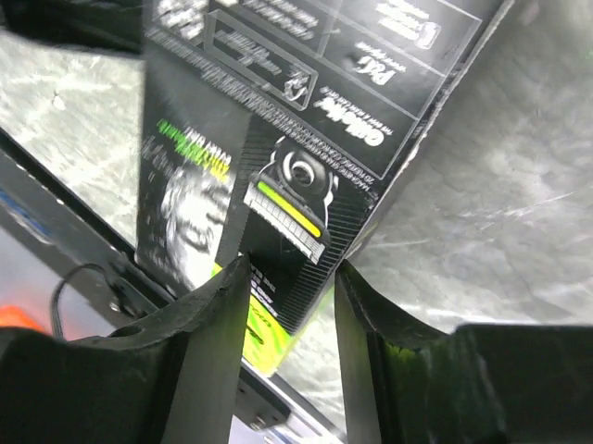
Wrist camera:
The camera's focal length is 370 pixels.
Work out how far point (364, 387) is from the camera's viewpoint. Reply in plain English. Answer: Roughly 2.6 inches from the viewpoint.
Point (326, 355) or point (403, 332): which one is nearer the camera? Reply in plain English. Answer: Point (403, 332) is closest.
Find the depth of point (573, 419). Reply in plain English. Answer: 1.1 inches, roughly.
Estimate the camera's range to point (327, 80). Reply in plain English. Answer: That's 3.9 inches.
Looking at this photo, what's the depth of point (397, 273)? Reply in plain English. Answer: It's 7.8 inches away.
Depth to point (549, 59), please. Reply in plain English. Answer: 4.8 inches, roughly.
